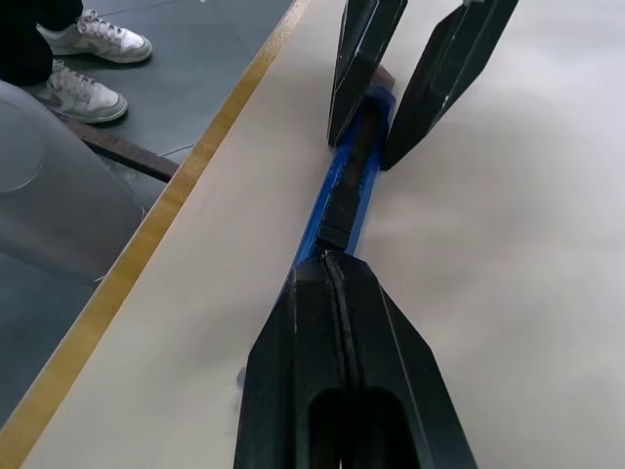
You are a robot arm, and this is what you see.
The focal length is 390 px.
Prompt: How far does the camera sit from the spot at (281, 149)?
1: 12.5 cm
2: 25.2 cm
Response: 1

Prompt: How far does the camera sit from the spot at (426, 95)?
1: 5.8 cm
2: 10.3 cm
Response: 2

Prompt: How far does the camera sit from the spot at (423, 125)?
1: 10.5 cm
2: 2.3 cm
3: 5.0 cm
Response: 1

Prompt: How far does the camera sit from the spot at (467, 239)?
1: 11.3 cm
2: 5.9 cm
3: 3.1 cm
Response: 1

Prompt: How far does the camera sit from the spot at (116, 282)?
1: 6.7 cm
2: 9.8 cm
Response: 2

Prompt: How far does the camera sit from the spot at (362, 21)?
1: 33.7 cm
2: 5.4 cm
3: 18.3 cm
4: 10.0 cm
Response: 4

